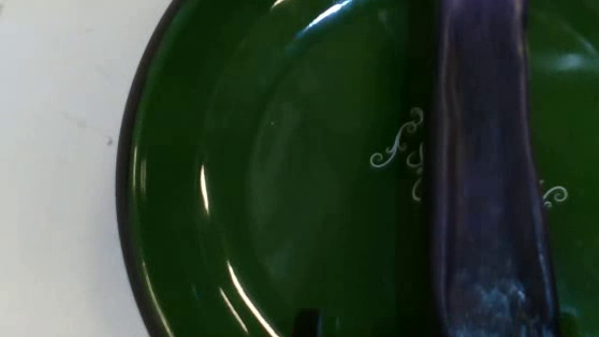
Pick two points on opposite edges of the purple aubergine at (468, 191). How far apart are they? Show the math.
Real size ≈ 3.3 cm
Opposite edges: (430, 195), (538, 186)
Apparent size = √((538 - 430)² + (195 - 186)²) = 108 px
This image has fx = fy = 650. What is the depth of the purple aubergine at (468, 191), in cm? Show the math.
Depth = focal length · real size / apparent size = 650 · 3.3 / 108 = 19.9 cm
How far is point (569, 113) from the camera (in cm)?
23.8
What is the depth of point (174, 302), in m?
0.209
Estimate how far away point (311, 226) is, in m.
0.233
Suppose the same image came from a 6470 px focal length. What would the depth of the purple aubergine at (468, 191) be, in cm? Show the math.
Depth = focal length · real size / apparent size = 6470 · 3.3 / 108 = 197.7 cm
